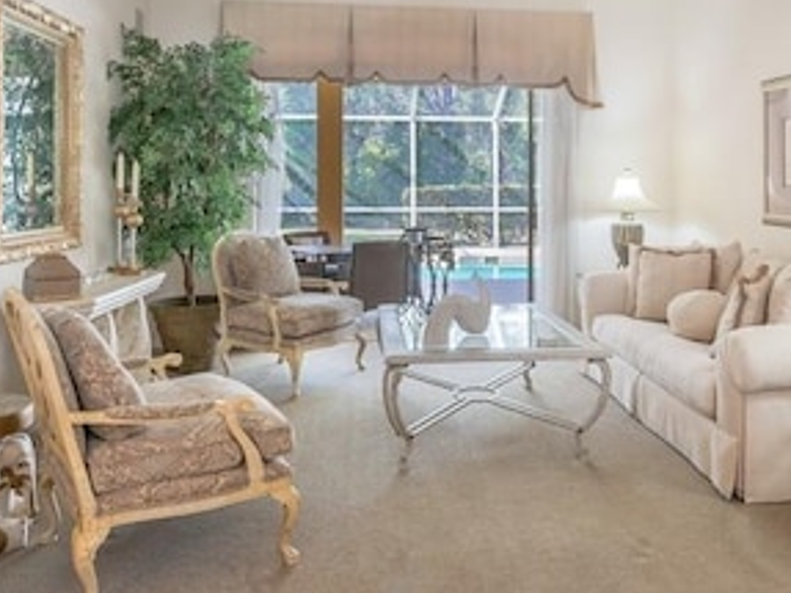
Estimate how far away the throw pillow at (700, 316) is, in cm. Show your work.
Endpoints: (666, 315), (722, 315)
Physical size ≈ 29.4 cm
Size in pixels = 722 - 666 = 56 px
Focal length ≈ 740 px
Distance = focal length · physical size / size in pixels = 740 · 29.4 / 56 = 388.5 cm
